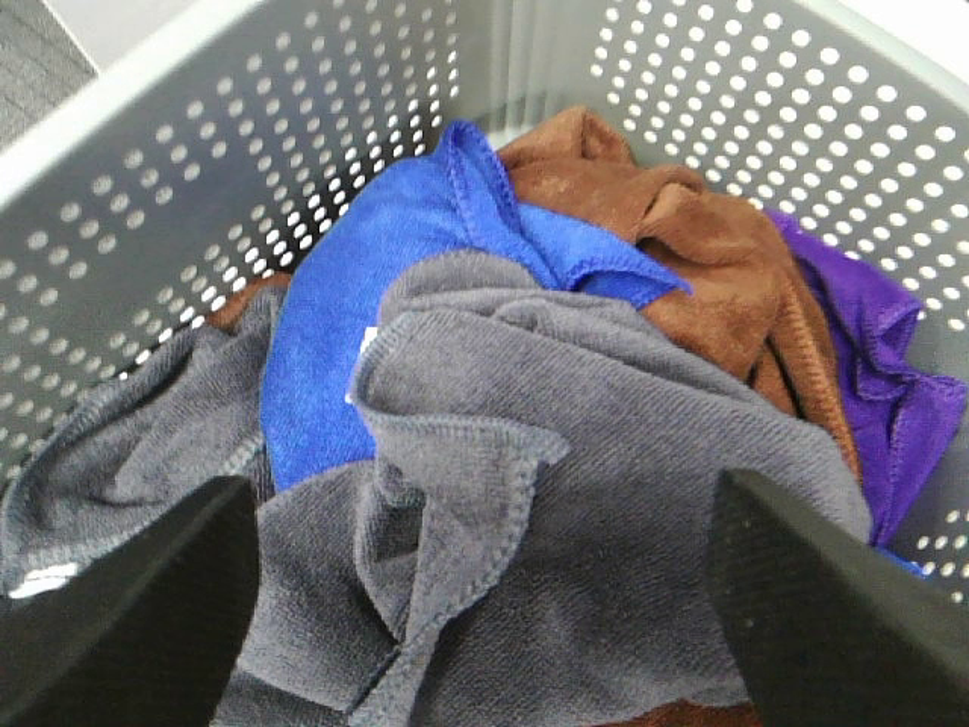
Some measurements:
Q1. Which side of the fingers is the grey towel at pixel (606,499) on, and how far over?
Options: 33 mm to the right | 33 mm to the left
A1. 33 mm to the right

Q2. Along the tool's pointing axis, how far past the tip is the basket at pixel (182,135)?
Options: 171 mm | 63 mm | 284 mm | 104 mm
A2. 104 mm

Q3. Along the direction of approach, how far does the grey towel at pixel (606,499) lie ahead of the tips?
Options: 171 mm | 62 mm | 87 mm | 122 mm
A3. 62 mm

Q4. Is the basket at pixel (182,135) left or right of the gripper, and by how much?
Options: 77 mm to the right | 77 mm to the left
A4. 77 mm to the left

Q5. The basket at pixel (182,135): how far above or below the gripper axis, as the wrist camera sees it?
Options: 50 mm up | 50 mm down
A5. 50 mm up

